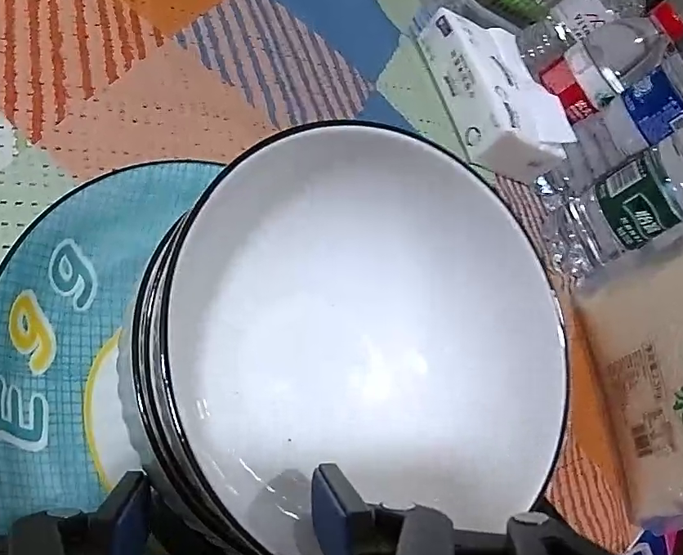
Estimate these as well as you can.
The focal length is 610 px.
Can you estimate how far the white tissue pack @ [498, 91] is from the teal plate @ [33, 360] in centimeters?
40.2 centimeters
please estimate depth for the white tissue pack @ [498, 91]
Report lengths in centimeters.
45.8 centimeters
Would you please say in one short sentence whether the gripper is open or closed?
The gripper is open.
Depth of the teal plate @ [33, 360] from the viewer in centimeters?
16.9 centimeters
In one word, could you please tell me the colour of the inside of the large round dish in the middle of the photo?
White
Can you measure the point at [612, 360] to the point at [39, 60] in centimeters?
43.4 centimeters
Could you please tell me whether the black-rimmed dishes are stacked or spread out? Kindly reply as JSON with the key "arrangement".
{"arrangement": "stacked"}
